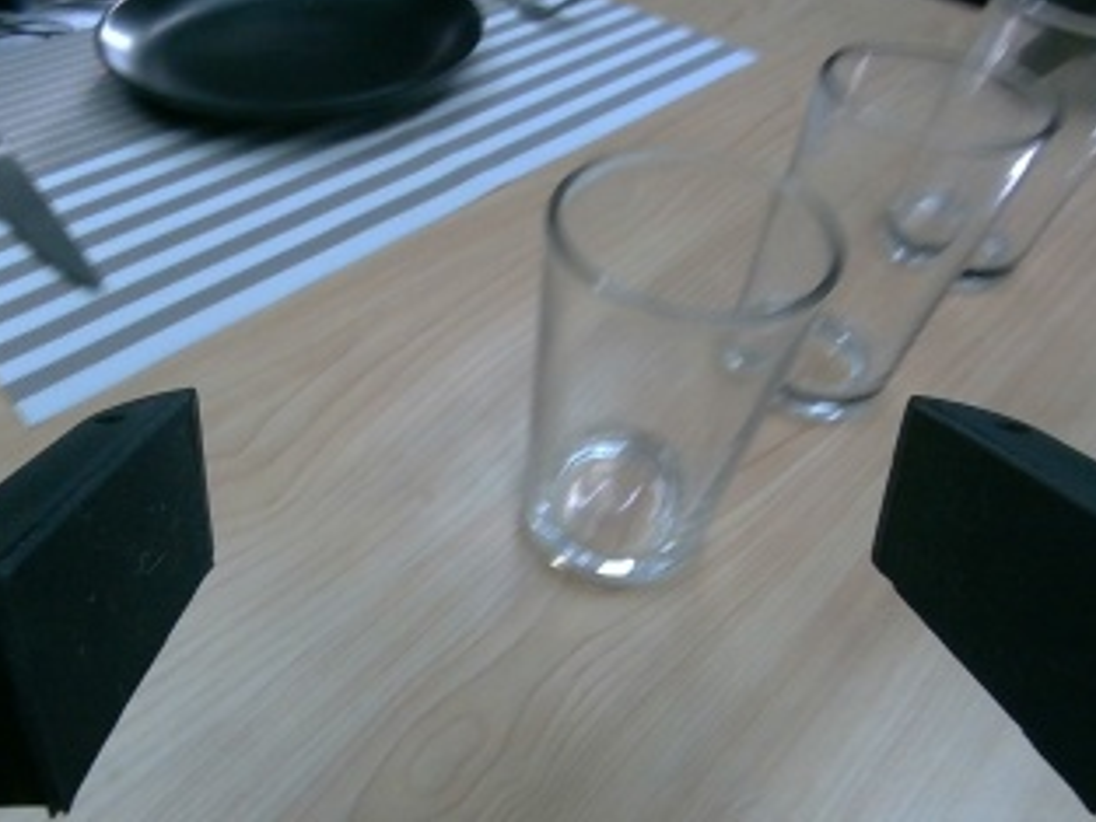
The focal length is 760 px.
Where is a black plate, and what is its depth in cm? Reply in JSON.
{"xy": [239, 50], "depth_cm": 43.7}
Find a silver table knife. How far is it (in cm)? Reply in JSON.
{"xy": [22, 204], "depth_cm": 34.3}
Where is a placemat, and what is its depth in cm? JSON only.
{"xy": [218, 218], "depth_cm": 34.3}
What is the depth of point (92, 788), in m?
0.19
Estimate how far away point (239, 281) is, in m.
0.32
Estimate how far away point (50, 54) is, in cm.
44.5
